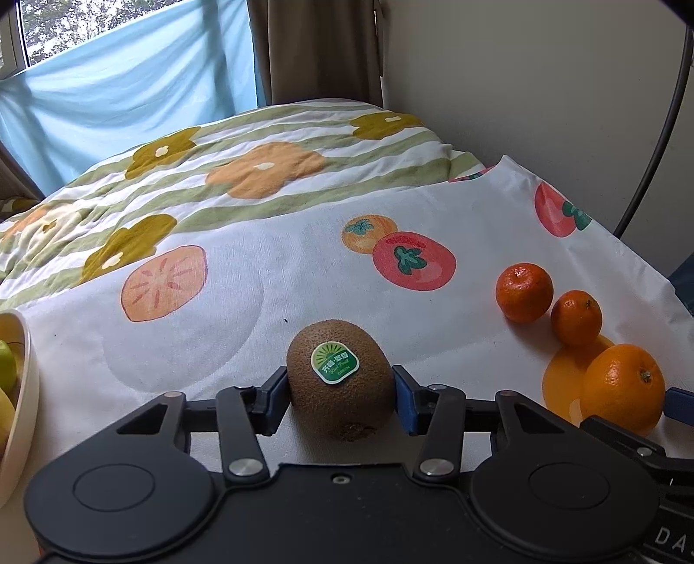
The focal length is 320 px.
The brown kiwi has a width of 4 cm.
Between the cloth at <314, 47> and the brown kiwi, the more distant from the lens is the cloth.
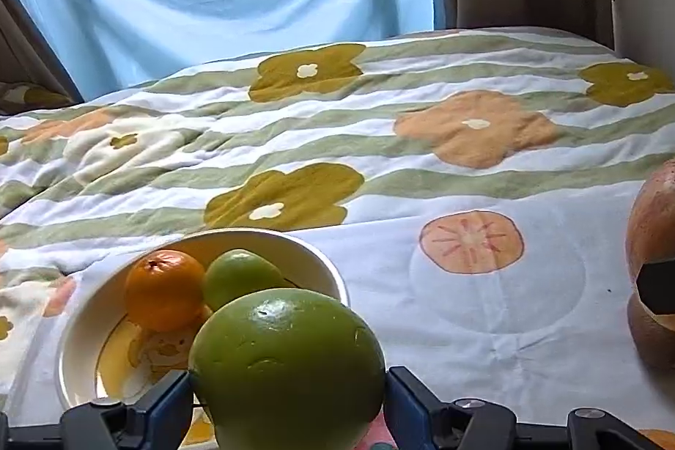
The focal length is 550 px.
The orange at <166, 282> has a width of 6 cm.
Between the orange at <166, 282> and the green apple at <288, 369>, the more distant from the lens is the orange.
